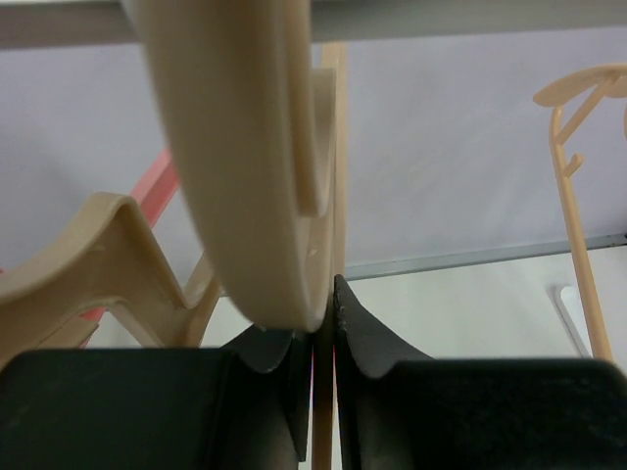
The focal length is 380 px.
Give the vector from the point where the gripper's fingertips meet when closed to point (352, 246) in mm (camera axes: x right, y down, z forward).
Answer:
(56, -1, 500)

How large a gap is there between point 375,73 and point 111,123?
0.919ft

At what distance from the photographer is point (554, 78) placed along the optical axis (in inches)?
17.05

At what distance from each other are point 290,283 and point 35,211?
1.784ft

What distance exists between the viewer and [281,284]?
6.7 centimetres

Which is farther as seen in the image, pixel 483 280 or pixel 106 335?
pixel 483 280

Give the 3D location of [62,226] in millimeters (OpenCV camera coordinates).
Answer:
(-344, -12, 508)

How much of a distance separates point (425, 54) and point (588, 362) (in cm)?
41.3

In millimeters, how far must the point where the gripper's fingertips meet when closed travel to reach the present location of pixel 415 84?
339

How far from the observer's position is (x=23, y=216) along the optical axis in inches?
18.98

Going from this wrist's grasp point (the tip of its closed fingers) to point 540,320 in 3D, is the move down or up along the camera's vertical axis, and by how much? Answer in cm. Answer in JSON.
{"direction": "down", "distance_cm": 12.6}

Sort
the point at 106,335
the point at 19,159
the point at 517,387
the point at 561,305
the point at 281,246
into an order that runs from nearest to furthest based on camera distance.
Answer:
the point at 517,387, the point at 281,246, the point at 19,159, the point at 106,335, the point at 561,305

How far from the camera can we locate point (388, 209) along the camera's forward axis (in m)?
0.58

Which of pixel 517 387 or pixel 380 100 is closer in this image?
pixel 517 387

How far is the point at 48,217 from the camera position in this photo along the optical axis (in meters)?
0.49

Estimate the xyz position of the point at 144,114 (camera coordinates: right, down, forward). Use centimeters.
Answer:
(-17.9, -12.5, 39.1)

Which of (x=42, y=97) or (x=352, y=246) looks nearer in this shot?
(x=42, y=97)

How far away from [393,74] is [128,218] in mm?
373

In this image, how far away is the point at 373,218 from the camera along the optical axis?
597 millimetres

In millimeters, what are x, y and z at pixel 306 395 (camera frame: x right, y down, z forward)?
(-3, 43, 102)

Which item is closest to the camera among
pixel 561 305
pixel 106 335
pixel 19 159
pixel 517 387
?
pixel 517 387

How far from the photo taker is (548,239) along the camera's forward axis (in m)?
0.73

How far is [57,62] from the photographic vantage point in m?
0.34

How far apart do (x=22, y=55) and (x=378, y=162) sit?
38.2 cm

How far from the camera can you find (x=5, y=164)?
0.41 m

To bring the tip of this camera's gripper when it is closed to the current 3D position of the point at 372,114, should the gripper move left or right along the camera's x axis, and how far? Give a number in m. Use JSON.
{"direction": "right", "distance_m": 0.061}
